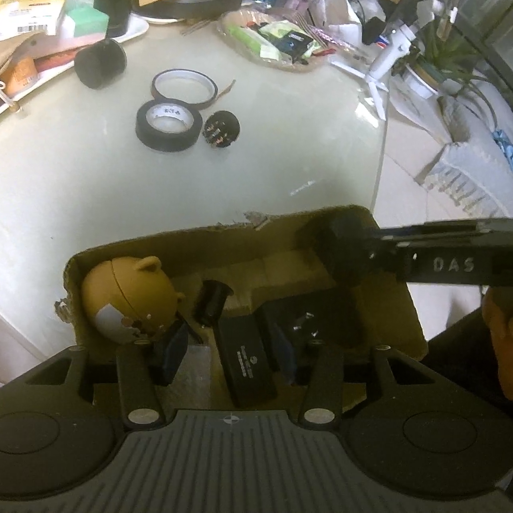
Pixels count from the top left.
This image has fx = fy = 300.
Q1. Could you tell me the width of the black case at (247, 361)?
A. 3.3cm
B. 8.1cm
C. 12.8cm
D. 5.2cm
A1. A.

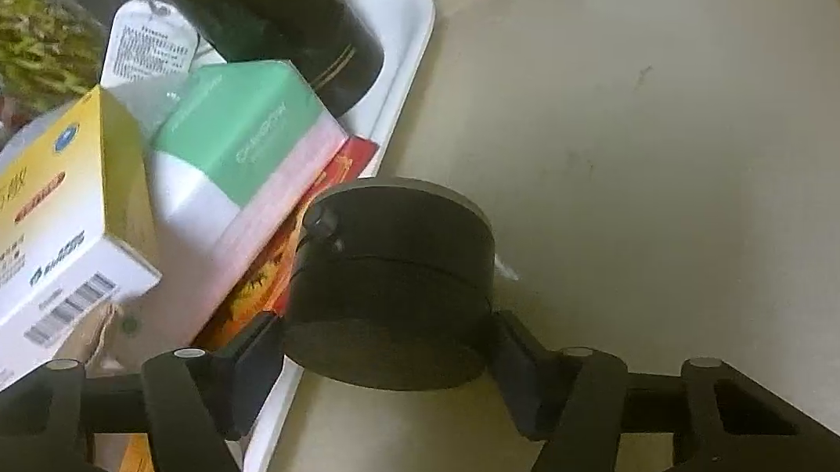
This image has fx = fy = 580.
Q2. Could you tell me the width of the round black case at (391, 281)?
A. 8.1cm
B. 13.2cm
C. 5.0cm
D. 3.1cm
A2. C.

